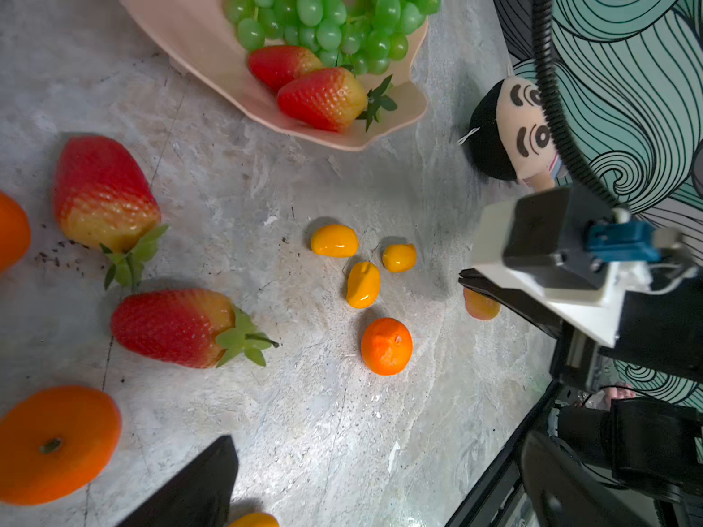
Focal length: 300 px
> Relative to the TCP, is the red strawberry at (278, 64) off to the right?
Nope
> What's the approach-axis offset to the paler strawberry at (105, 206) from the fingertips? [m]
0.078 metres
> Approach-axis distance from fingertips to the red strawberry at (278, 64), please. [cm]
19.1 centimetres
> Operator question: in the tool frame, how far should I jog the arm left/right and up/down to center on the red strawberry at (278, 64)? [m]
Left by 0.073 metres, then up by 0.116 metres
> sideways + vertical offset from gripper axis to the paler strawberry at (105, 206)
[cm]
Left by 13.0 centimetres, then up by 5.1 centimetres
